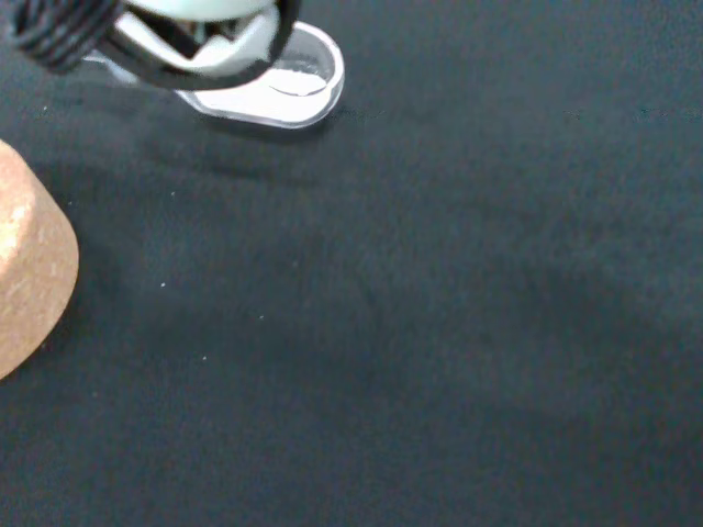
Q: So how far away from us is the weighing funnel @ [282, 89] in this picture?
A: about 23.2 cm
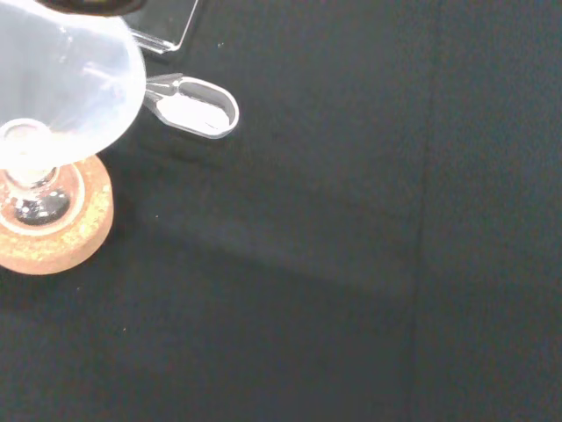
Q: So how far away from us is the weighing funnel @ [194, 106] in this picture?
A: about 37.9 cm
